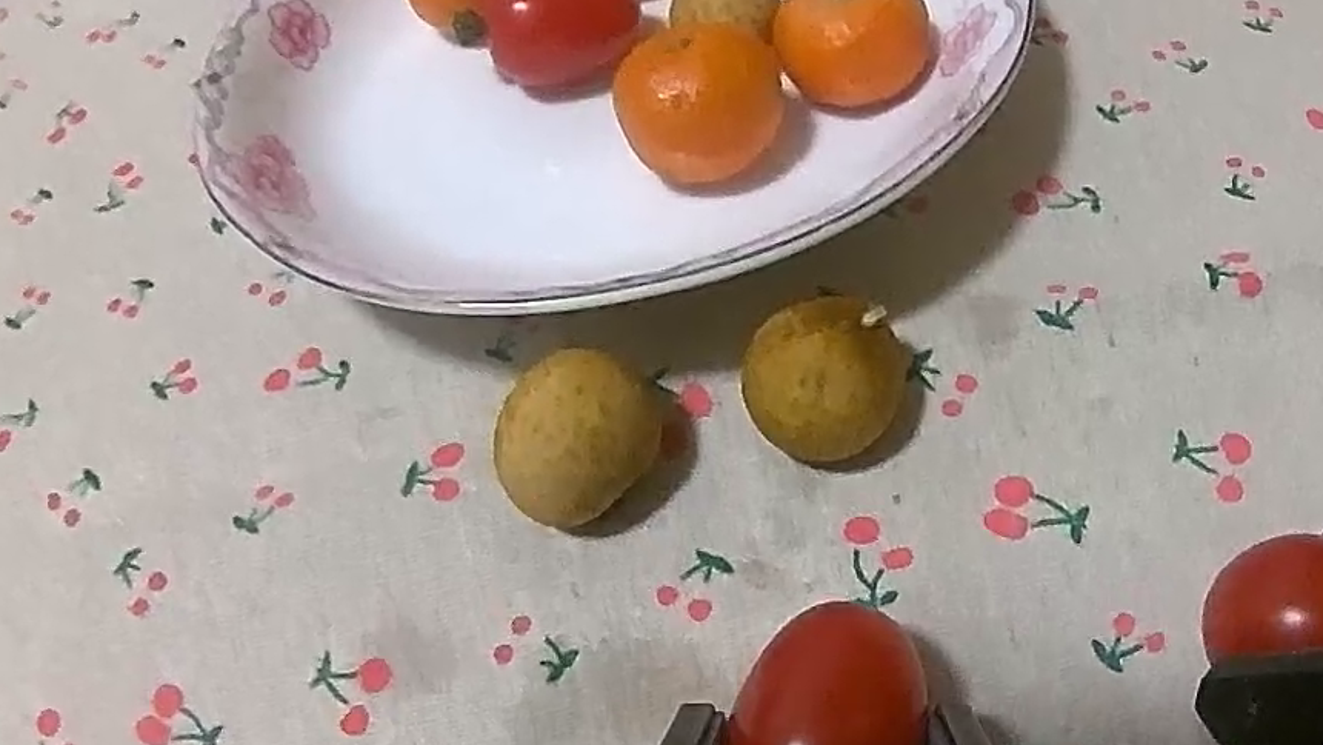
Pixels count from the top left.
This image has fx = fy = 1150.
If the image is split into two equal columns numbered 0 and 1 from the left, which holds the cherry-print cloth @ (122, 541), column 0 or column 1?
column 0

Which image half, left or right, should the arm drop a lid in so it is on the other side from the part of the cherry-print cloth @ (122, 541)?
right

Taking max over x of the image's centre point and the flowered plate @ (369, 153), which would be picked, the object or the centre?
the centre

